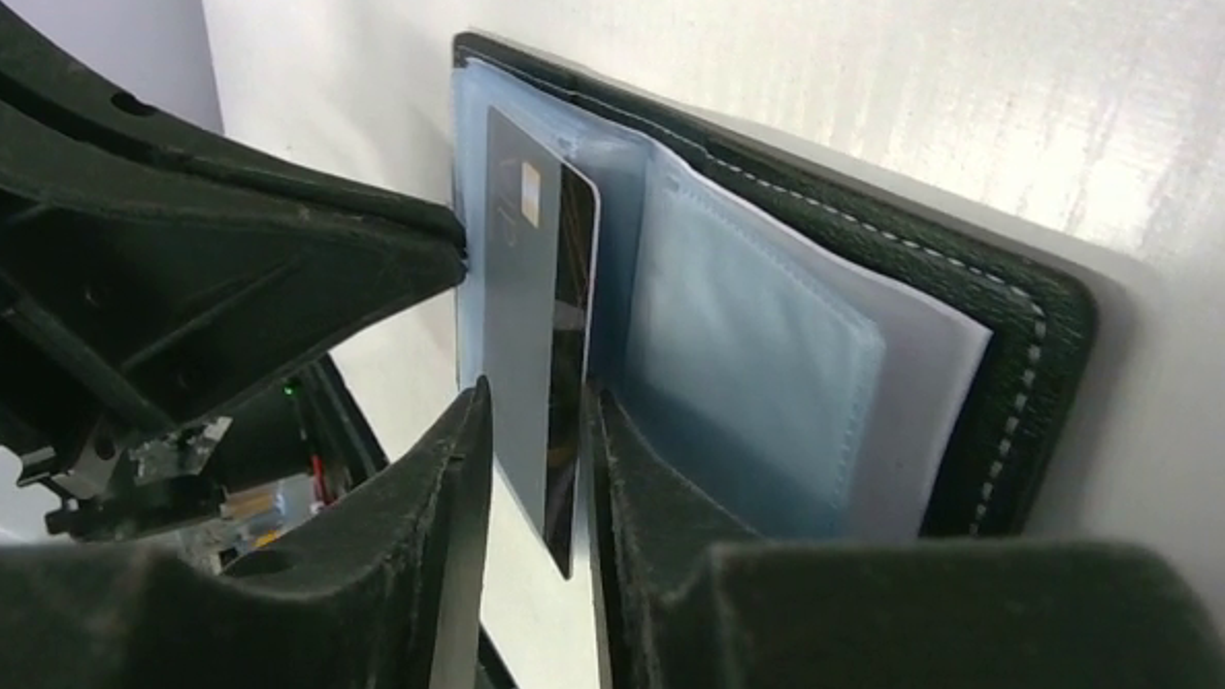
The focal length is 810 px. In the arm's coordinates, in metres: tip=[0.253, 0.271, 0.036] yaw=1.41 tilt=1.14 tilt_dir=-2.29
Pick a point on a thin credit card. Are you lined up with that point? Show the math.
Thin credit card: pixel (545, 207)
Where the gripper would land if it went straight down: (567, 398)
Error right in the picture ≈ -0.008 m
Error up in the picture ≈ 0.034 m
Picture right, in the arm's axes = (cos(yaw), sin(yaw)) = (cos(1.41), sin(1.41)) = (0.160, 0.987)
Picture up, in the arm's axes = (-sin(yaw), cos(yaw)) = (-0.987, 0.160)
Move = error right × picture right + error up × picture up = -0.008 × (0.160, 0.987) + 0.034 × (-0.987, 0.160) = (-0.035, -0.002) m
New position = tip + move = (0.253, 0.271) + (-0.035, -0.002) = (0.218, 0.269) m
Length of the move = √((-0.035)² + (-0.002)²) = 0.035 m
Lined up (within 0.02 m)? 0.035 ≥ 0.02, so no
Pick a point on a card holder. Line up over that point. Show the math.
Card holder: pixel (957, 310)
Where the gripper would land if it went straight down: (567, 398)
Error right in the picture ≈ 0.067 m
Error up in the picture ≈ 0.038 m
Picture right, in the arm's axes = (cos(yaw), sin(yaw)) = (cos(1.41), sin(1.41)) = (0.160, 0.987)
Picture up, in the arm's axes = (-sin(yaw), cos(yaw)) = (-0.987, 0.160)
Move = error right × picture right + error up × picture up = 0.067 × (0.160, 0.987) + 0.038 × (-0.987, 0.160) = (-0.027, 0.072) m
New position = tip + move = (0.253, 0.271) + (-0.027, 0.072) = (0.226, 0.343) m
Length of the move = √((-0.027)² + 0.072²) = 0.077 m
Lined up before moving (within 0.02 m)? 0.077 ≥ 0.02, so no
